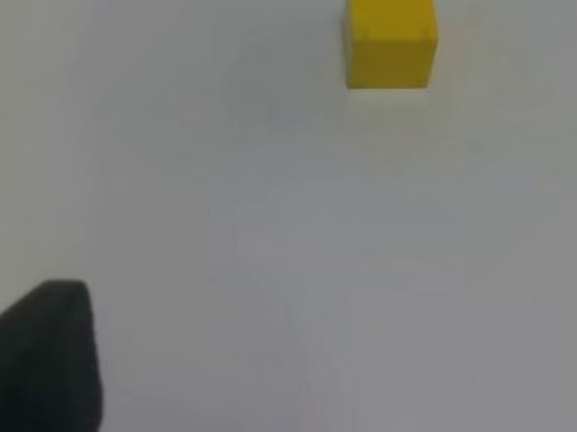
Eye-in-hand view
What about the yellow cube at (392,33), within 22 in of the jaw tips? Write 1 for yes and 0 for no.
1
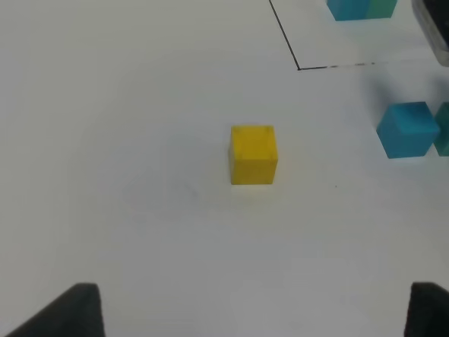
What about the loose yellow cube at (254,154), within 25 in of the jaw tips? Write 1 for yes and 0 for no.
1
